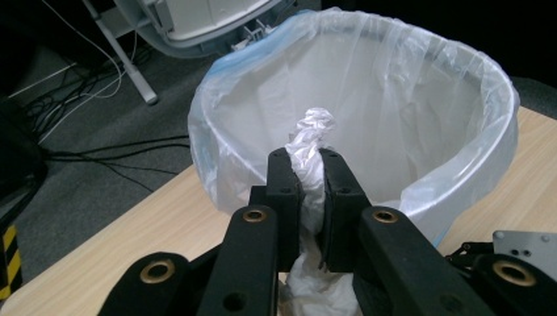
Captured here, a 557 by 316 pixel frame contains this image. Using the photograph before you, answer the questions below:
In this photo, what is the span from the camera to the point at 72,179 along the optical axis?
1.377m

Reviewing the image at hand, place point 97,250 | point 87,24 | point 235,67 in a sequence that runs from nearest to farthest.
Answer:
point 235,67 → point 97,250 → point 87,24

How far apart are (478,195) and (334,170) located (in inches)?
4.88

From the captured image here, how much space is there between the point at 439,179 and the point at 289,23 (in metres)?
0.198

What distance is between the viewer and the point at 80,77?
6.295 ft

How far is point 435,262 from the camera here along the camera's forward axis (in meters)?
0.056

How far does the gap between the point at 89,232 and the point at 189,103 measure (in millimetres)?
797

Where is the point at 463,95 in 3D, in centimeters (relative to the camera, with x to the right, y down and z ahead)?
(14.6, -5.0, 22.4)

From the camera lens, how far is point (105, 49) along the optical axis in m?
1.782

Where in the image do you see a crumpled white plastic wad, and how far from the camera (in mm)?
(314,129), 117 mm

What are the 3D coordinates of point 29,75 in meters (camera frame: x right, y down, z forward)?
(-1.559, -0.516, 1.771)

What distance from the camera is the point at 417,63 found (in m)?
0.244

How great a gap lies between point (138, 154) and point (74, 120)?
1.953 feet

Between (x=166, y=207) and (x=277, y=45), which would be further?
(x=166, y=207)

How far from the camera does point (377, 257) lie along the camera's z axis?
0.063 metres

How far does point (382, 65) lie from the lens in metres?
0.265

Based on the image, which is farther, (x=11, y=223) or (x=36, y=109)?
(x=36, y=109)

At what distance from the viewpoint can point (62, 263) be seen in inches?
16.82
